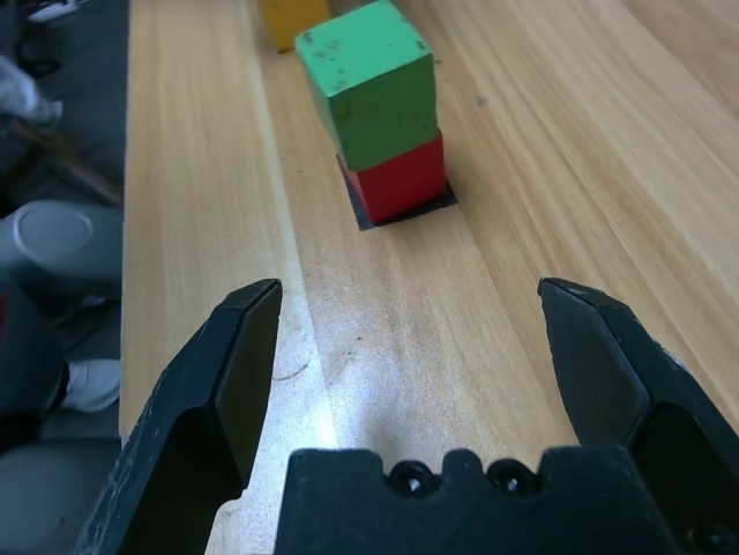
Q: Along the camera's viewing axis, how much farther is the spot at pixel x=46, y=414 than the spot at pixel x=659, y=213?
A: The spot at pixel x=46, y=414 is farther from the camera than the spot at pixel x=659, y=213 by 19.6 cm.
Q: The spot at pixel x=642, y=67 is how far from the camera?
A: The estimated depth of the spot at pixel x=642, y=67 from the camera is 23.9 cm.
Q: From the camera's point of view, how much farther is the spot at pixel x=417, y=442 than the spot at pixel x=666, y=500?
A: Relative to the spot at pixel x=666, y=500, the spot at pixel x=417, y=442 is further back by 9.3 cm.
